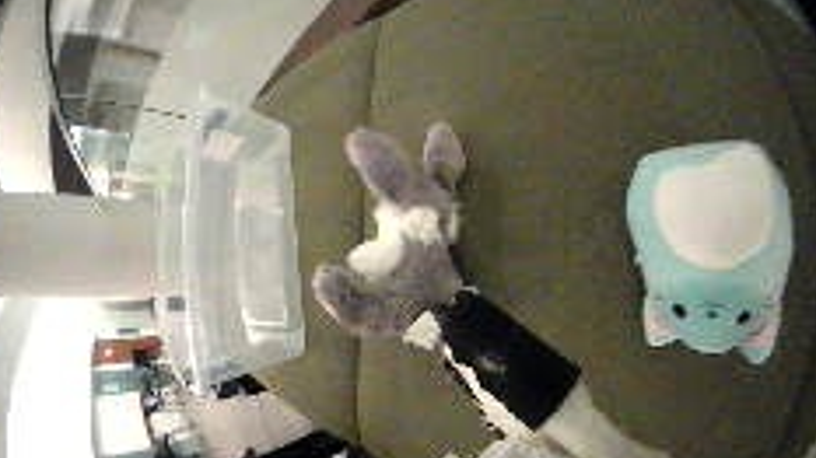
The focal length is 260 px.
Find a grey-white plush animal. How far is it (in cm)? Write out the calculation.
Location: (400, 274)
Endpoints: (385, 334), (391, 139)
Size in the image = √((391 − 385)² + (334 − 139)²) = 195 px
Physical size ≈ 16.1 cm
Distance from the camera = focal length × physical size / size in the image = 260 × 16.1 / 195 = 21.5 cm
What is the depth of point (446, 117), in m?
0.261
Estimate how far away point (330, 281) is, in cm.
19.9
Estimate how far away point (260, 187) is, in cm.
37.2
